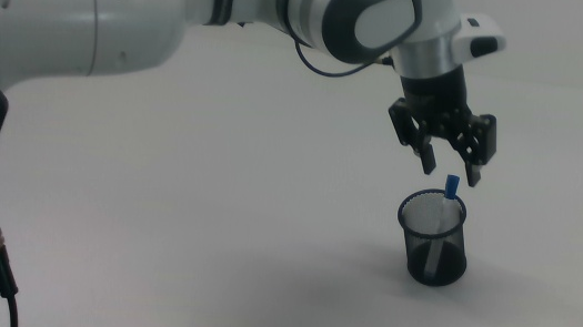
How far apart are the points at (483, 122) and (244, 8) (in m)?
0.301
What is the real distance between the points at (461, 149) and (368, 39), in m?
0.224
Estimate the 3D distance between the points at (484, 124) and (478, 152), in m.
0.042
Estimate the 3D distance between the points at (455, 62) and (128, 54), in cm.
36.1
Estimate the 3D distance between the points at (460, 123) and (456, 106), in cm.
2.5
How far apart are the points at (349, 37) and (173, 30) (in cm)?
17.3
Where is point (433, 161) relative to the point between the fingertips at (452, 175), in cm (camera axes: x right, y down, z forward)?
-2.2, -1.7, 1.8
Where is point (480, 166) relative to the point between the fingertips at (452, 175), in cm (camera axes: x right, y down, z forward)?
2.9, -1.6, -3.8
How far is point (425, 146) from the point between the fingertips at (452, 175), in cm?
5.1
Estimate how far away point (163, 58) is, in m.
0.567
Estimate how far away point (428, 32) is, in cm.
71.7
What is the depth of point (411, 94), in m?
0.779
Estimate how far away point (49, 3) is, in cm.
49.4
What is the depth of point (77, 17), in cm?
50.4
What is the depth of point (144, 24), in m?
0.530
